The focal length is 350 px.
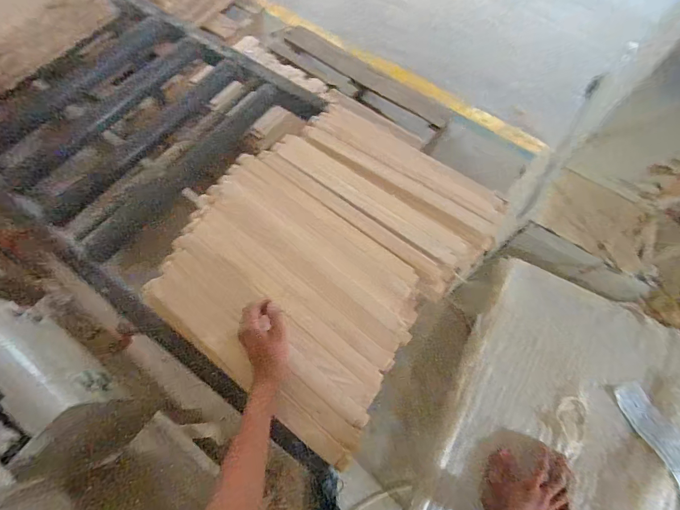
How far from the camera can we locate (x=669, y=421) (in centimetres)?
59.8

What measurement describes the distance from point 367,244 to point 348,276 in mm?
74

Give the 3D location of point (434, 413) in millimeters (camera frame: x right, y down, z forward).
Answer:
(337, 564, 1242)

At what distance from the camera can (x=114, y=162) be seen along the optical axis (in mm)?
911

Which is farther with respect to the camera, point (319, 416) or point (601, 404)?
point (601, 404)

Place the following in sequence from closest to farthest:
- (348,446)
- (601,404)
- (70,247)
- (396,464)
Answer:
(348,446) → (601,404) → (70,247) → (396,464)

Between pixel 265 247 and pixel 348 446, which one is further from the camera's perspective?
pixel 265 247

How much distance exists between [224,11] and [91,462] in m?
2.304

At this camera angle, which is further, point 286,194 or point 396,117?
point 396,117

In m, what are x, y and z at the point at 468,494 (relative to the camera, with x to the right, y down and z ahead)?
(0.214, 0.398, 0.580)

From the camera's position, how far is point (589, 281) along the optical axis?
0.758 metres

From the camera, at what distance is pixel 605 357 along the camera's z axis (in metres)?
0.645

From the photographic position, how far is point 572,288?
2.262 ft

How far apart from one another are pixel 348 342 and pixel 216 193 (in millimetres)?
379

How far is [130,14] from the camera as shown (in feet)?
3.494

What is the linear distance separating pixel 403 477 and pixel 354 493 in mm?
184

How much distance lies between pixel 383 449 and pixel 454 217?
99.3 cm

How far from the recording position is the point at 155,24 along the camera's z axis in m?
1.109

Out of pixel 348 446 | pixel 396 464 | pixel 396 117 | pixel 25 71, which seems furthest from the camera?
pixel 396 117

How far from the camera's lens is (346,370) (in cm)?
56.0

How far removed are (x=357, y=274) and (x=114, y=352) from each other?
63.1cm

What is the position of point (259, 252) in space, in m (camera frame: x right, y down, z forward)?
(-0.142, -0.004, 0.618)

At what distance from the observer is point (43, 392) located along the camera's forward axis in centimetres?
53.9
